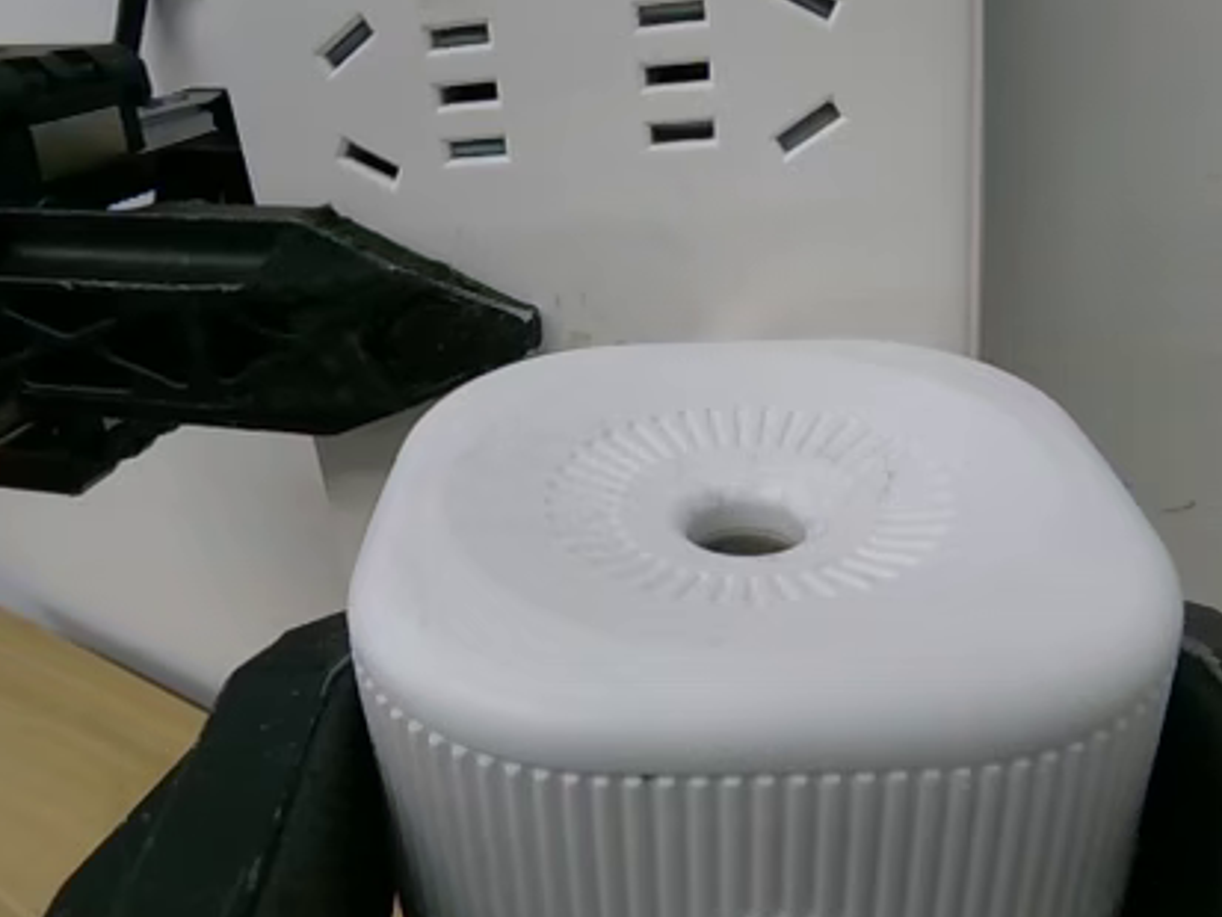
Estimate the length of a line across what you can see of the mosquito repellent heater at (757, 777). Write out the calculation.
Real size ≈ 4.9 cm
Endpoints: (383, 777), (1149, 777)
Size in the image = 1149 - 383 = 766 px
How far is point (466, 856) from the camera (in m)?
0.07
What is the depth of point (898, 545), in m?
0.08
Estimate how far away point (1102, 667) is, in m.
0.07
